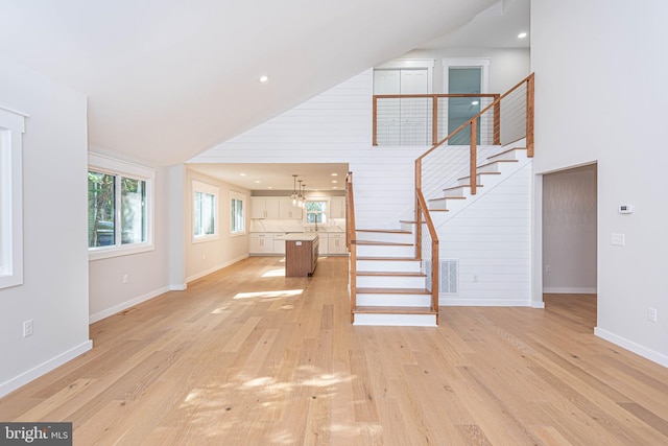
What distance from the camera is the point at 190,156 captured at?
5680mm

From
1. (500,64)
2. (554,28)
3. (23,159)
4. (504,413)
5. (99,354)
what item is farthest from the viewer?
(500,64)

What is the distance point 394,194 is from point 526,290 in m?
2.47

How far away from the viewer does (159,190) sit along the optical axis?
5.68m

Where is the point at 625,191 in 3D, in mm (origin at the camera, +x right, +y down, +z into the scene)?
(2841, -305, 3309)

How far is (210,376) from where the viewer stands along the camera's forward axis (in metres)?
2.69

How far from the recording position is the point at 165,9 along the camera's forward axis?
2.66m

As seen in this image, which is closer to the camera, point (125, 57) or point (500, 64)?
point (125, 57)

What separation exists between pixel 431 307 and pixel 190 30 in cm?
381

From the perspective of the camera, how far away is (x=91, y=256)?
13.4 ft

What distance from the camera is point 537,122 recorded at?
187 inches

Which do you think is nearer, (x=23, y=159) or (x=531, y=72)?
(x=23, y=159)

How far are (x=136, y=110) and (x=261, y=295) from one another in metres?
3.21

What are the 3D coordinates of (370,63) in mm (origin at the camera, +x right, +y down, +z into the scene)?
(587, -2604, 5539)

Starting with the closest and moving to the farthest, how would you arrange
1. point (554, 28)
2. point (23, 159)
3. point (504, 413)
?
point (504, 413) < point (23, 159) < point (554, 28)

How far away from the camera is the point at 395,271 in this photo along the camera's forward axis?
14.9ft

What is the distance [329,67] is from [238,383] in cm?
431

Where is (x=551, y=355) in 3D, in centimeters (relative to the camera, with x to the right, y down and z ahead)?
(201, 123, 314)

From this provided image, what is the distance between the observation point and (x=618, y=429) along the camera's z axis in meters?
2.01

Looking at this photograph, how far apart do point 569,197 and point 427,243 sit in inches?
114

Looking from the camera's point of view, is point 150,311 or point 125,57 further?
point 150,311

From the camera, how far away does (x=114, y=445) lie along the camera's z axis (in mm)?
1851

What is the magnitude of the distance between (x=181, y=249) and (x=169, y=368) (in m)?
3.49
